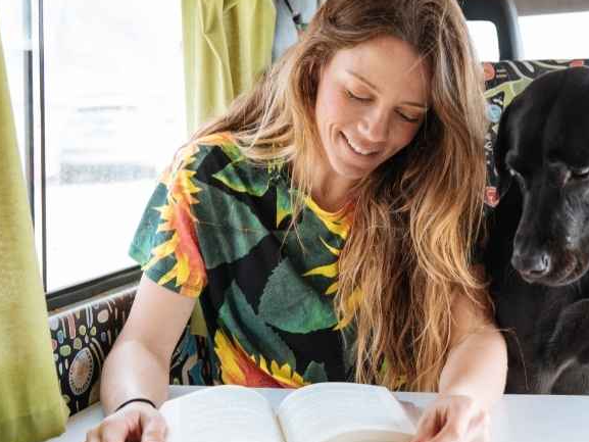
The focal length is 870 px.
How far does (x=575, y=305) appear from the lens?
5.17 ft

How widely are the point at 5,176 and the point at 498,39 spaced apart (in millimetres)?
1184

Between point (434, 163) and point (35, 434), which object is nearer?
point (35, 434)

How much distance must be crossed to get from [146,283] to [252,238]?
204 mm

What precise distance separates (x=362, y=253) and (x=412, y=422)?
42 centimetres

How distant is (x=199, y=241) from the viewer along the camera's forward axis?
1578mm

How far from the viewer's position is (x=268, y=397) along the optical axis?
145 cm

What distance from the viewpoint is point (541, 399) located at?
4.70 feet

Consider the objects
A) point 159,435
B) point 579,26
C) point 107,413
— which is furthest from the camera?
point 579,26

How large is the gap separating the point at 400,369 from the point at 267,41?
883 millimetres

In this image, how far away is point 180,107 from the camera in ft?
7.13

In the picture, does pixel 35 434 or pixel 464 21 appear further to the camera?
pixel 464 21

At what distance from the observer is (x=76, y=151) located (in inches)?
73.2

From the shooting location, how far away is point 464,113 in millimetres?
1483

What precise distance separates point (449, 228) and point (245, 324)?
415 millimetres

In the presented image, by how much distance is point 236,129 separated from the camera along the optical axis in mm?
1711

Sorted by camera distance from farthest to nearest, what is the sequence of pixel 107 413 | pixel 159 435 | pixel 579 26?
pixel 579 26
pixel 107 413
pixel 159 435

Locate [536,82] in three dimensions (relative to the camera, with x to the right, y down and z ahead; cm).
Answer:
(45, -26, 160)

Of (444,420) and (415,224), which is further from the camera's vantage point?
(415,224)

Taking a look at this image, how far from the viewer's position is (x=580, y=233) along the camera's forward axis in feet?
4.93

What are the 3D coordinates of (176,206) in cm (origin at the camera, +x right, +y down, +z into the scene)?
(-21, -3, 157)

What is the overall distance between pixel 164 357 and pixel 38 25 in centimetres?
67

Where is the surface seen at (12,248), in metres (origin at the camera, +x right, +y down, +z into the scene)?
(-0.37, 0.04, 1.16)
